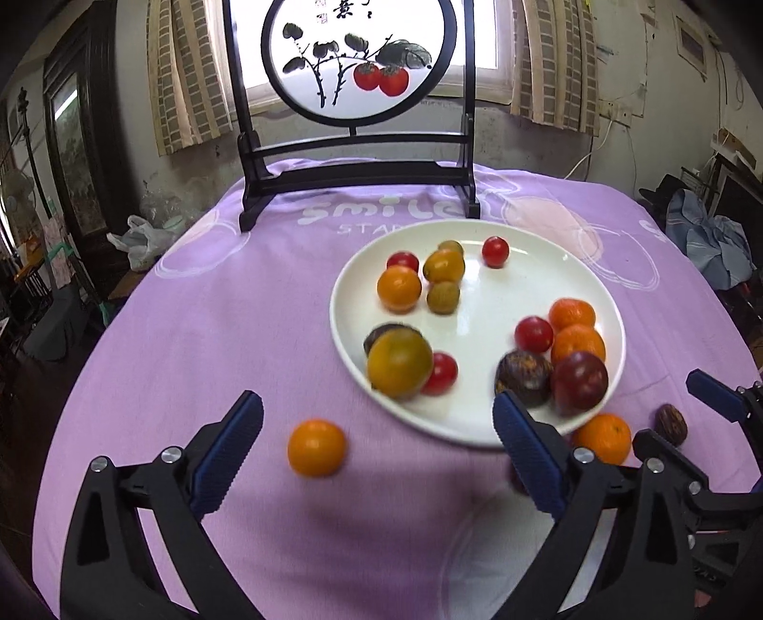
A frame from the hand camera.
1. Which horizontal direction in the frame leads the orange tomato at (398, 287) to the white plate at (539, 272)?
Right.
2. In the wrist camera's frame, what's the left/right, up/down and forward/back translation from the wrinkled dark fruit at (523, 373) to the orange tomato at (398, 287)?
Left 77 millimeters; up 60 millimeters; forward 67 millimeters.
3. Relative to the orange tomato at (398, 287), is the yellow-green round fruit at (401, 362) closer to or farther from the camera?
Closer.
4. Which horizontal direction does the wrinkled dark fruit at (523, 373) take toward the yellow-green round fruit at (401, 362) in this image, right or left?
Left.
